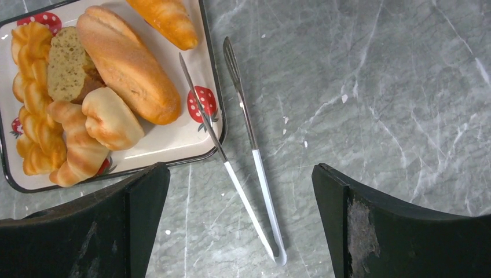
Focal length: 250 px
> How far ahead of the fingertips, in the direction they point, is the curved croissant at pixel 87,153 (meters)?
Along where the gripper points, the separation between its tips and the curved croissant at pixel 87,153 is 0.112 m.
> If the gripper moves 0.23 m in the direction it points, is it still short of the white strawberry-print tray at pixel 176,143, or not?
no
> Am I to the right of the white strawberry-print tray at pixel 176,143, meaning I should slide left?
yes
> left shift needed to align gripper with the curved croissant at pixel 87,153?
yes
